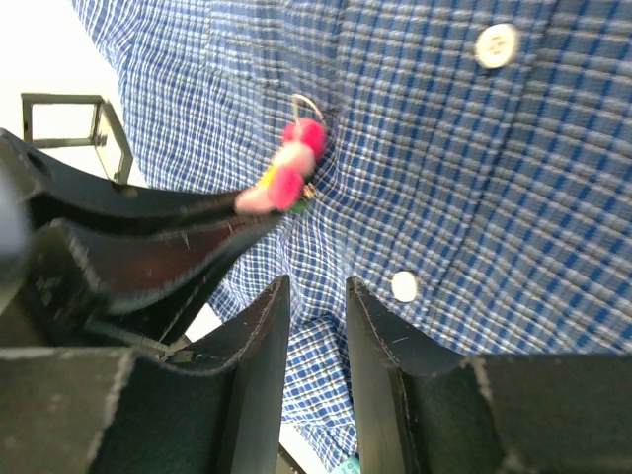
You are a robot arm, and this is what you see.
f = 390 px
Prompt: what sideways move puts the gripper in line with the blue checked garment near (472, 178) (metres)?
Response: 0.055 metres right

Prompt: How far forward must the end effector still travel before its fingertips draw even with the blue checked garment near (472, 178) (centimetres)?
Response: 2.2 centimetres

